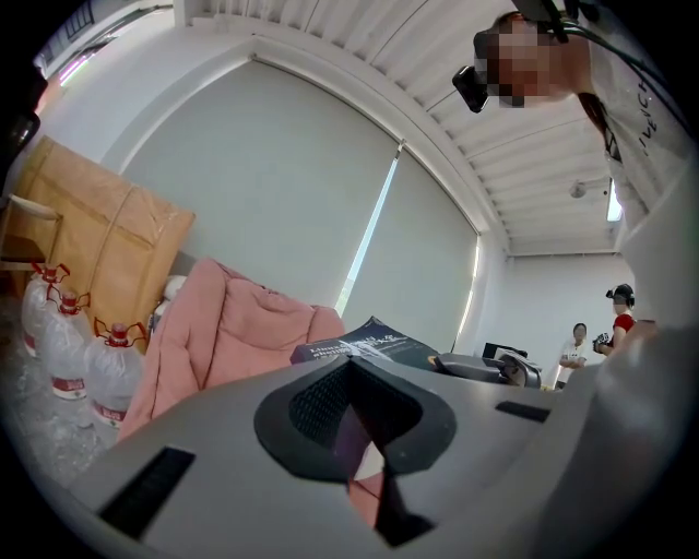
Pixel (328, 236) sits 1.02 m from the camera.
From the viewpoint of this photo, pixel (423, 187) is 1.48 m away.
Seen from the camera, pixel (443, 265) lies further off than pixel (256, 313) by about 1.09 m.
